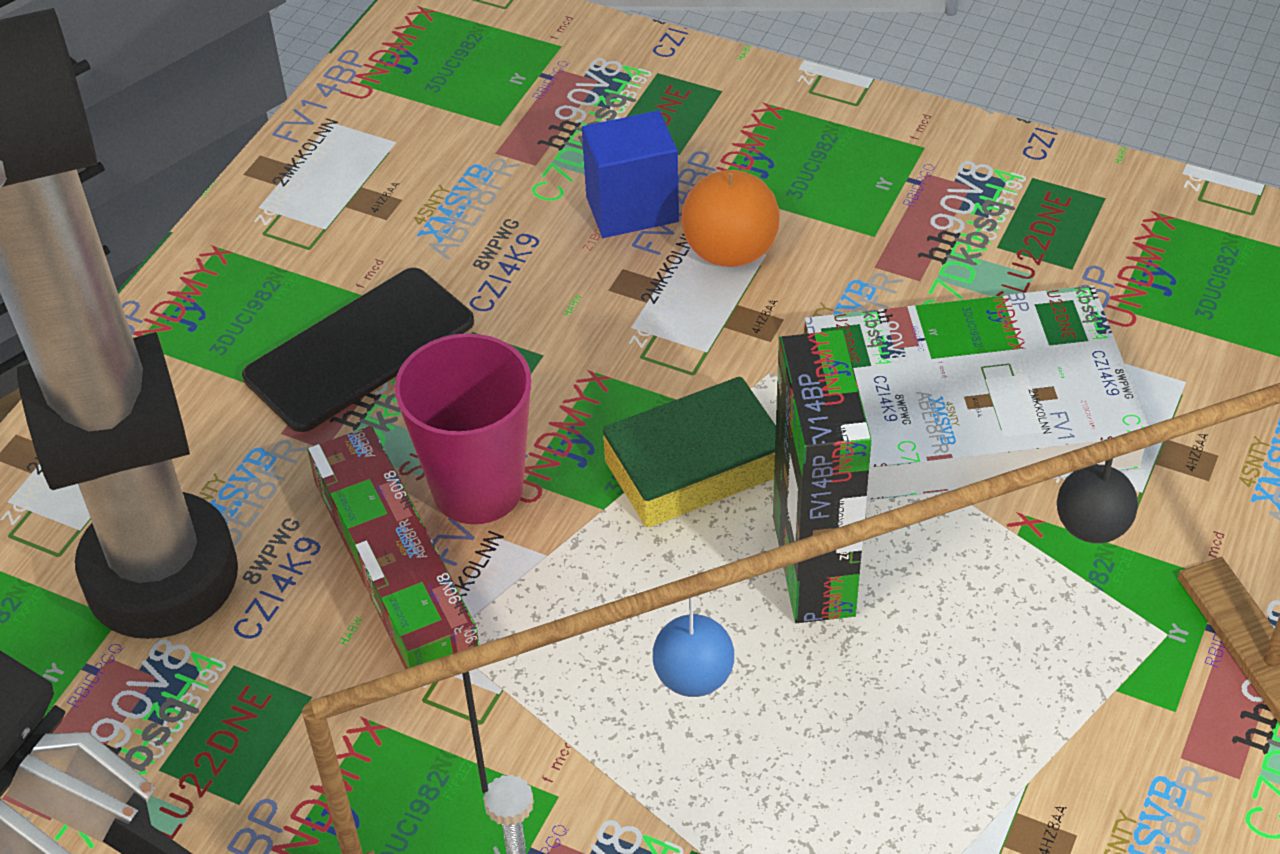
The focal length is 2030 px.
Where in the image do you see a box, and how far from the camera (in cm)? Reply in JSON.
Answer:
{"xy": [391, 549], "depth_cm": 125.6}

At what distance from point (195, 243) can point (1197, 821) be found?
2.673 ft

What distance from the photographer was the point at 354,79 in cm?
161.5

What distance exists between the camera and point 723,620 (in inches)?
49.55

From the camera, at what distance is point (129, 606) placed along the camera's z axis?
123.8 centimetres

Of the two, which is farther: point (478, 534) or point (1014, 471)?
point (478, 534)

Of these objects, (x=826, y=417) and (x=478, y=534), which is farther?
(x=478, y=534)

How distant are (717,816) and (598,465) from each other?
0.906 ft

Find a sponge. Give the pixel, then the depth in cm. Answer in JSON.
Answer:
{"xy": [692, 451], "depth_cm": 130.5}

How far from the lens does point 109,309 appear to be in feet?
3.50

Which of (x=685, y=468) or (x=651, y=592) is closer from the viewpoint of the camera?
(x=651, y=592)

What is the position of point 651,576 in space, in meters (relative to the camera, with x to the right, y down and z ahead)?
(0.007, 0.095, 1.282)

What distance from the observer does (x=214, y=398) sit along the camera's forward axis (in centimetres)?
139.4

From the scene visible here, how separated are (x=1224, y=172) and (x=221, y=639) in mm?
2025

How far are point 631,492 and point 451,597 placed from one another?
0.15 meters

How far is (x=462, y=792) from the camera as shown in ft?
3.89

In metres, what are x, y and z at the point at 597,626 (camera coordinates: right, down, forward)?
(-0.019, 0.091, 0.921)

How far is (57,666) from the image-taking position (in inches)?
49.28

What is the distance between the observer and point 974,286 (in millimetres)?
1444
